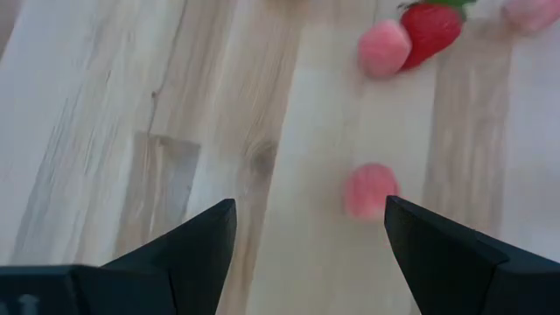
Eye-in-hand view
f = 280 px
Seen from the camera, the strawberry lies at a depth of 0.15 m.
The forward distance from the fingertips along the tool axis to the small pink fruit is 0.03 m.
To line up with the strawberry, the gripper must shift right.
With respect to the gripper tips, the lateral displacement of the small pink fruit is 0.03 m right.
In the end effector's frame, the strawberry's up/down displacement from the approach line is 0.07 m up.
